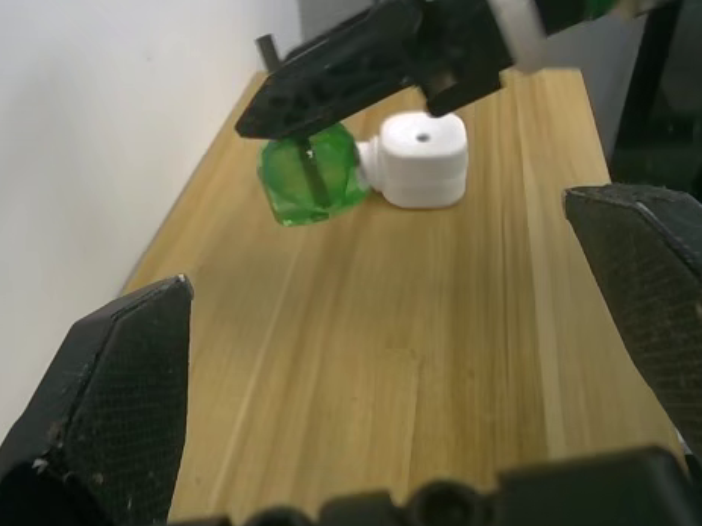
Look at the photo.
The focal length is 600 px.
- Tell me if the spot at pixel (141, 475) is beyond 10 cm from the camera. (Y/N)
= N
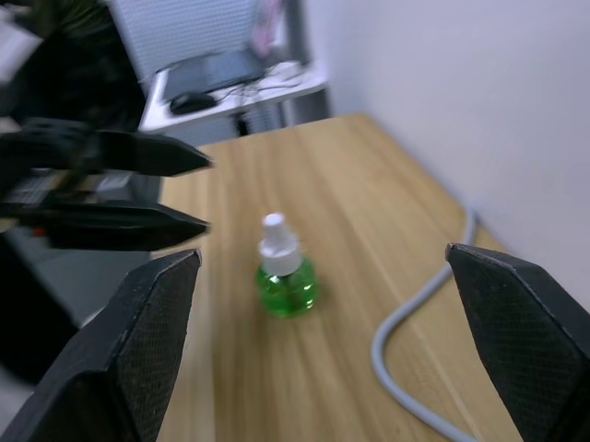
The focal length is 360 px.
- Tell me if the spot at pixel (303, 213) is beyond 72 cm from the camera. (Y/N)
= N
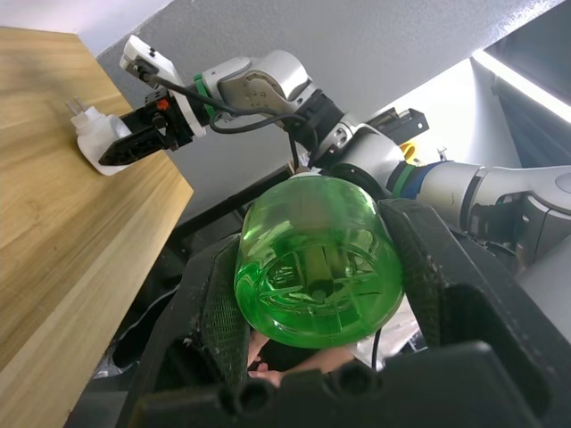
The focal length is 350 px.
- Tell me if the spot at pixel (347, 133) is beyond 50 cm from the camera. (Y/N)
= N
